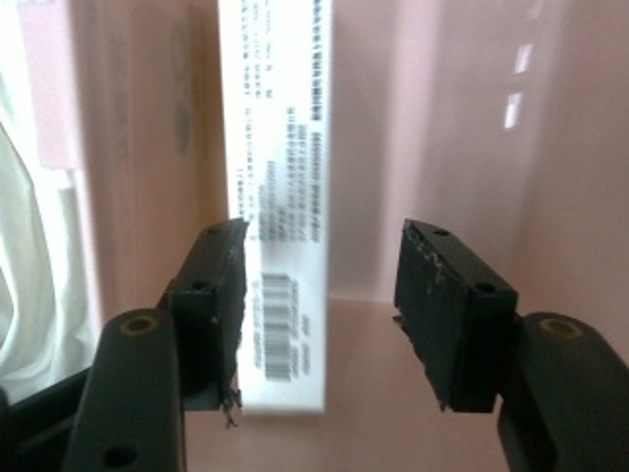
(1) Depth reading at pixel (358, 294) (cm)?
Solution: 23.2 centimetres.
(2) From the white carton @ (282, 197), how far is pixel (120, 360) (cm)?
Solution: 6.6 centimetres.
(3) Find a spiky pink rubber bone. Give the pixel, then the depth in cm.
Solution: Spiky pink rubber bone not found.
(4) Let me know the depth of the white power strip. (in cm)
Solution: Not found.
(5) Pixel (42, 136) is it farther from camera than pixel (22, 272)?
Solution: No.
